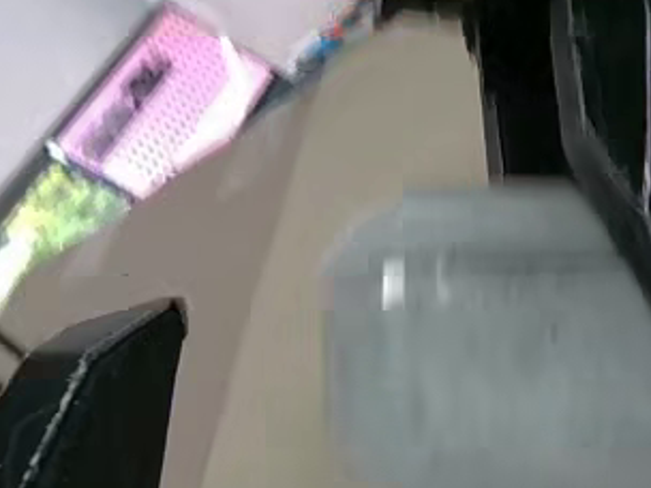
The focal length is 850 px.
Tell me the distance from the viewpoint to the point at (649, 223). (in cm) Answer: 9.1
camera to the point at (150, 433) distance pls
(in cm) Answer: 9.1
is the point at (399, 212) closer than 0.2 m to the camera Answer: yes
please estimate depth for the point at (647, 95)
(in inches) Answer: 3.6
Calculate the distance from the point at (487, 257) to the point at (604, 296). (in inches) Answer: 0.6
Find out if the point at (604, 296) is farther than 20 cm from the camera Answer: no
